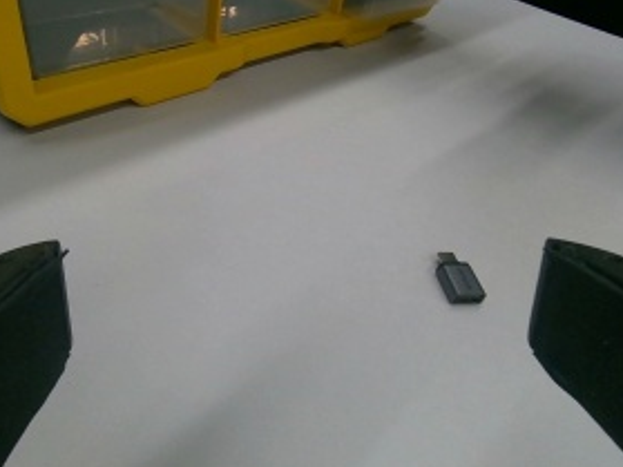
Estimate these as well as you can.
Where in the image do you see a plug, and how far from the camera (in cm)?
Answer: (458, 282), 20.4 centimetres
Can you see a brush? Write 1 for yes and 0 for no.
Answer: 0
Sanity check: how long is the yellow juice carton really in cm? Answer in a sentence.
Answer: This image doesn't seem to have a yellow juice carton in it.
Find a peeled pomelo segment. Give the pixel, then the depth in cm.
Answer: The camera can't see the peeled pomelo segment from here.
